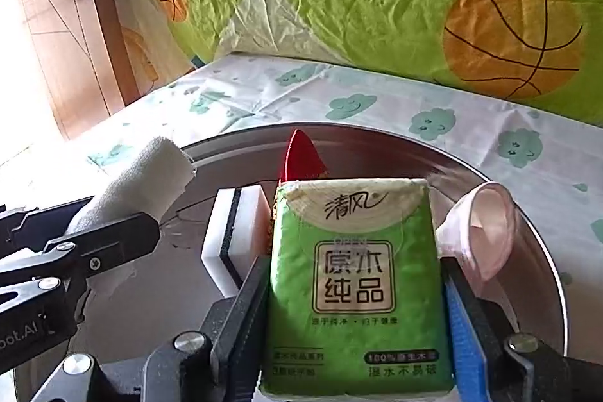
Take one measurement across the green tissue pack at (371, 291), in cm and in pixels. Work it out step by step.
Actual size ≈ 4.6 cm
Opposite edges: (271, 293), (441, 290)
Size in pixels = √((441 − 271)² + (293 − 290)²) = 170 px
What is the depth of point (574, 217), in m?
0.269
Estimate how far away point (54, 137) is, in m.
1.320
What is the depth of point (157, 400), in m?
0.056
